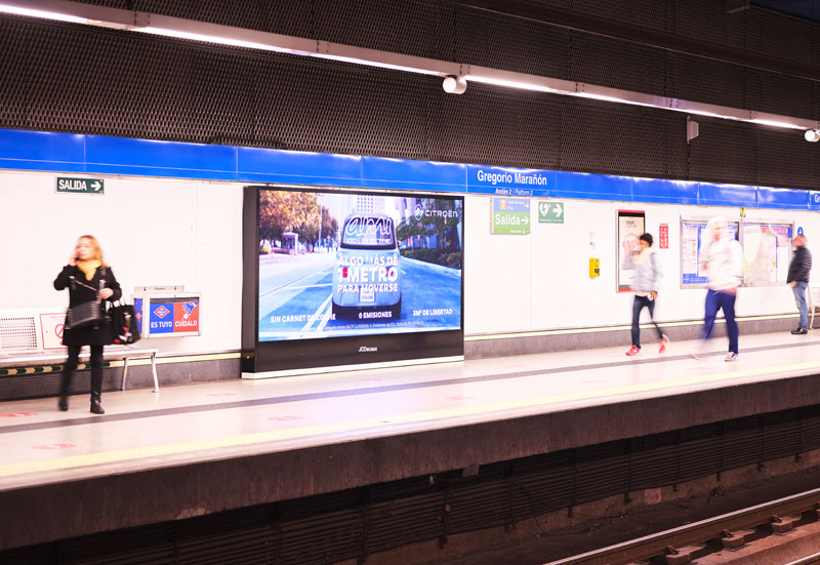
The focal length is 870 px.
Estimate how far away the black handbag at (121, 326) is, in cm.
716.4
